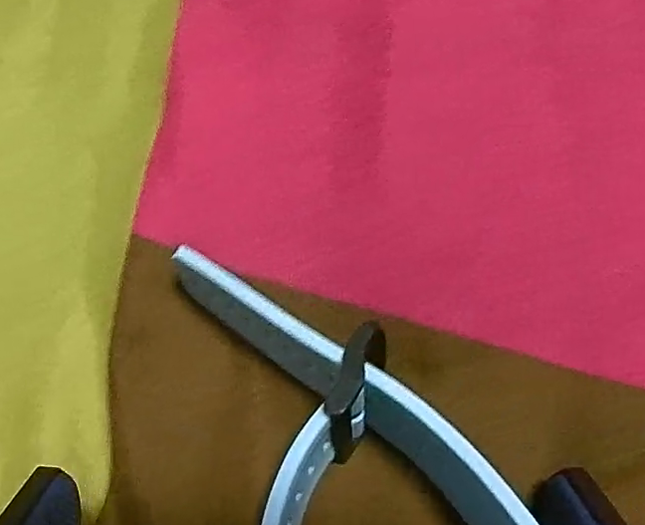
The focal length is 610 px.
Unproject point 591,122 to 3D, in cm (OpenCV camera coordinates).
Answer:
(5.8, -3.1, 12.1)

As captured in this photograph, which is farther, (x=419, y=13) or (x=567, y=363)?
(x=419, y=13)

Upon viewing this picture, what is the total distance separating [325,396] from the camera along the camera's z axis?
0.380 feet

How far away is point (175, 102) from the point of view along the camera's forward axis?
150mm

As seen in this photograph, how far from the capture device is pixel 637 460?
0.323 feet

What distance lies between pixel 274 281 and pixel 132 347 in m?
0.036

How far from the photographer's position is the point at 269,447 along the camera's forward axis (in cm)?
11.6

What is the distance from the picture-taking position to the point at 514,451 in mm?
105

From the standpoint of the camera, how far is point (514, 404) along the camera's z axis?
0.356ft

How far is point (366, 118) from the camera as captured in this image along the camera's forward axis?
0.442ft

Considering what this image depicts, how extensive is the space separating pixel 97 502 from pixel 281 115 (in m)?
0.097

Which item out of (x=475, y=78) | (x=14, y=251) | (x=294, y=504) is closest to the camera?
(x=294, y=504)

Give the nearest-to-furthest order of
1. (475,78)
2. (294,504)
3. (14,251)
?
(294,504), (475,78), (14,251)

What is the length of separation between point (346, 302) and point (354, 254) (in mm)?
10

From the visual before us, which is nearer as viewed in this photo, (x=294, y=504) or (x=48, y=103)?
(x=294, y=504)

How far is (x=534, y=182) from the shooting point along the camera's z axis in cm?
12.2

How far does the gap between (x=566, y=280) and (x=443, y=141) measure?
40 millimetres

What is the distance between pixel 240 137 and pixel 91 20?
2.92 inches

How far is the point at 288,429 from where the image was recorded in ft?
0.382

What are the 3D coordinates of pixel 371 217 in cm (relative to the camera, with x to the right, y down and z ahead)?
(1.0, -0.9, 12.9)

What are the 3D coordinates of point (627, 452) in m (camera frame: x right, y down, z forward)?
(0.057, 0.034, 0.100)

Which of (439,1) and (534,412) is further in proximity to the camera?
(439,1)
